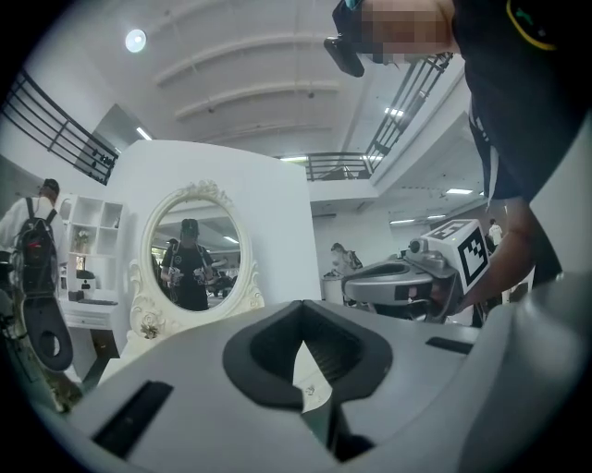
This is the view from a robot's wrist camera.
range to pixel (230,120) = 150.3 in.
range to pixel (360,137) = 156.6 in.
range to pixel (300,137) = 193.0 in.
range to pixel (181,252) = 22.1 in.
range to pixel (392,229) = 171.8 in.
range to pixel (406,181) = 101.8 in.
